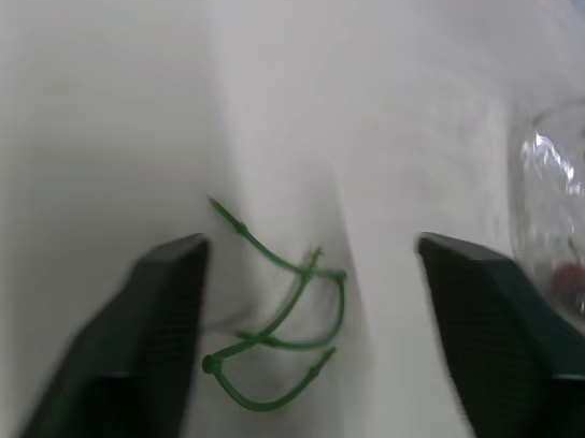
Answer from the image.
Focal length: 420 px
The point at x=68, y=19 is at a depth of ten centimetres.
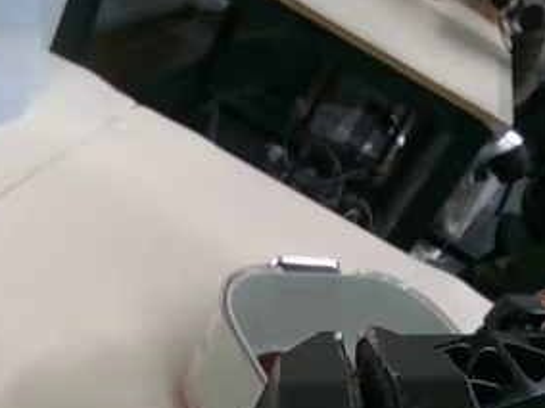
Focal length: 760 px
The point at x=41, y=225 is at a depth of forty-six centimetres.
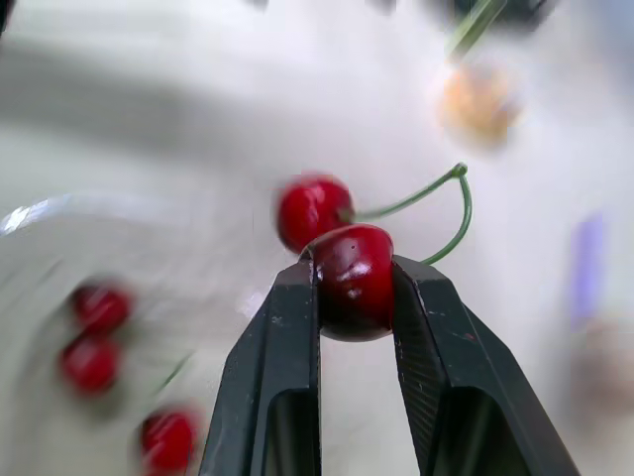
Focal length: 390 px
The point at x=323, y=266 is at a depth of nine centimetres.
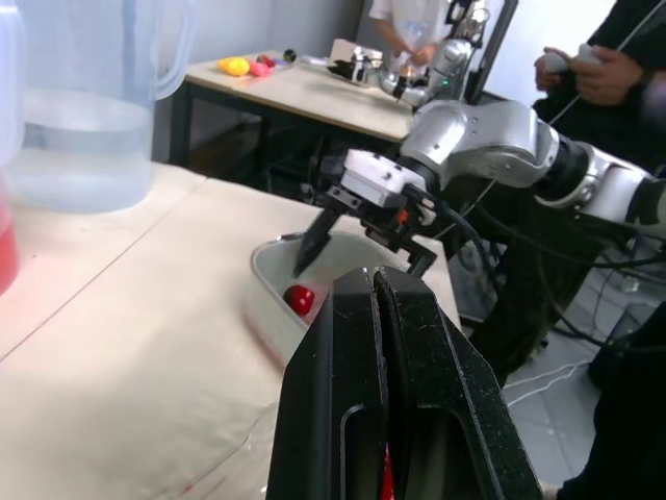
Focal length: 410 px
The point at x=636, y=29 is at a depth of eighty-five centimetres.
